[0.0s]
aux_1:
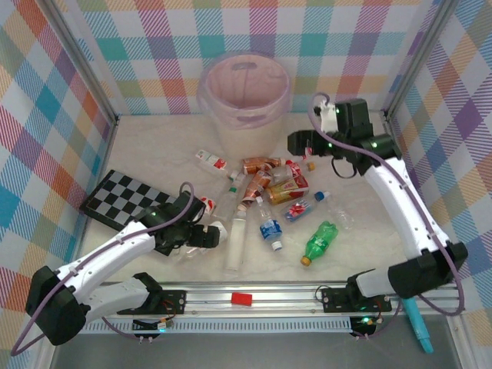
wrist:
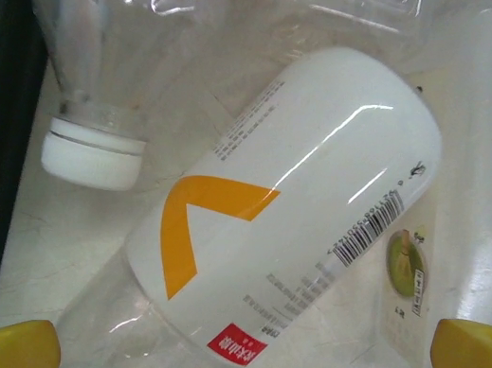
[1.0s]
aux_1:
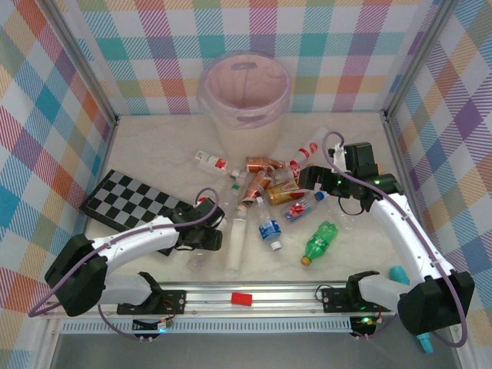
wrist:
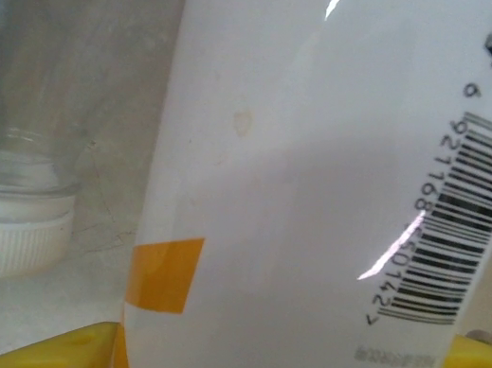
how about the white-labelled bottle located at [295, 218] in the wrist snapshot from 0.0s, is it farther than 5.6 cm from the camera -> Yes.
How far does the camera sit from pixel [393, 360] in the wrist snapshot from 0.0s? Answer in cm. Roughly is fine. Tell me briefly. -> Around 18 cm.
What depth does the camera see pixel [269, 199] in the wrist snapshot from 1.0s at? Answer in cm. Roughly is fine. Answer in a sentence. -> Pixel [269, 199] in the wrist snapshot from 1.0s sits about 5 cm away.
